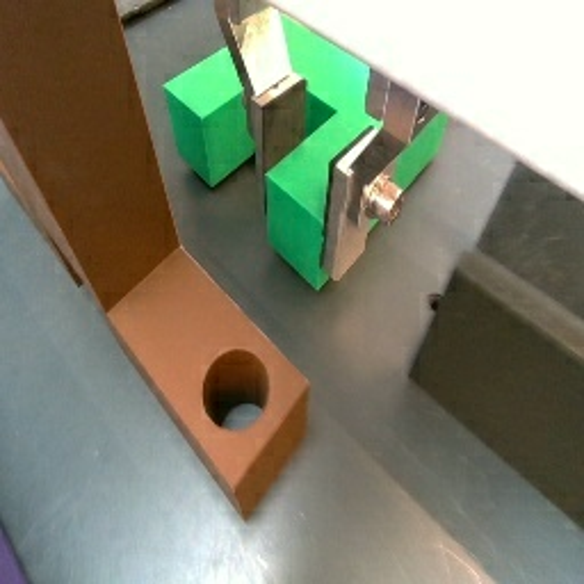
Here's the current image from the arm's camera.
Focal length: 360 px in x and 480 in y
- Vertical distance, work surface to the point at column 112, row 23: 3 in.
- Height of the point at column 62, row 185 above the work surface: 3 in.
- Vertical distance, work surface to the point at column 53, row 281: 0 in.
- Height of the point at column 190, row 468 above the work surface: 0 in.
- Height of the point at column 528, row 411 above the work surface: 1 in.
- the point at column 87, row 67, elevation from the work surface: 3 in.
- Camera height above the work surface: 5 in.
